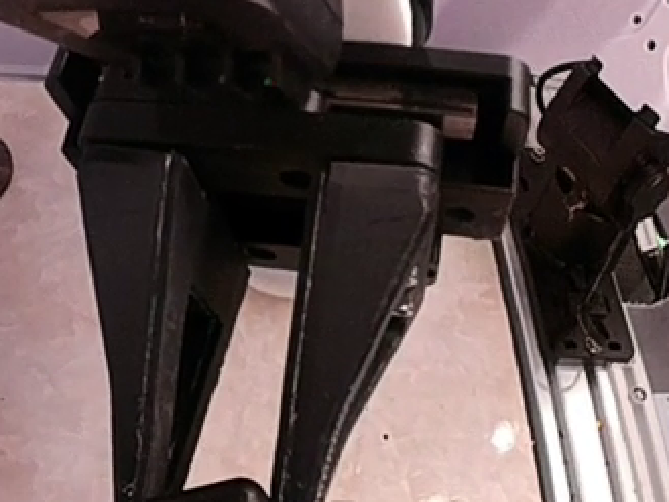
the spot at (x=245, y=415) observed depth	395 millimeters
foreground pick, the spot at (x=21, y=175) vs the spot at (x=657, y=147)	the spot at (x=657, y=147)
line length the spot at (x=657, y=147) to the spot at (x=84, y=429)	369 millimeters
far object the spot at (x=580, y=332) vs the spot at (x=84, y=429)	the spot at (x=580, y=332)
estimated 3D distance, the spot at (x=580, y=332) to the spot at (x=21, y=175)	402 millimeters
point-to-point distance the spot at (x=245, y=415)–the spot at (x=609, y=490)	225 millimeters
